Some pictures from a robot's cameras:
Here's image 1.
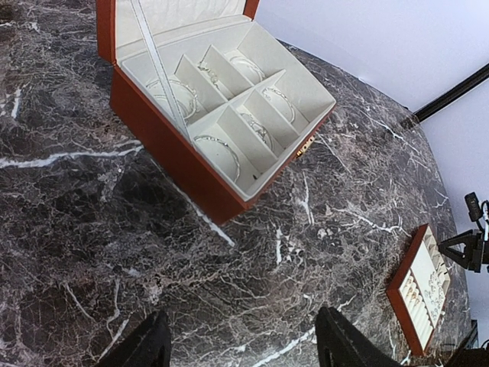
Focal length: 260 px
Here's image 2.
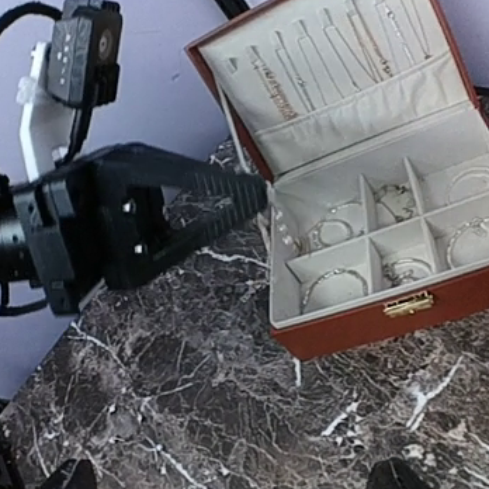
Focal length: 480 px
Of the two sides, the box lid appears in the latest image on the right.
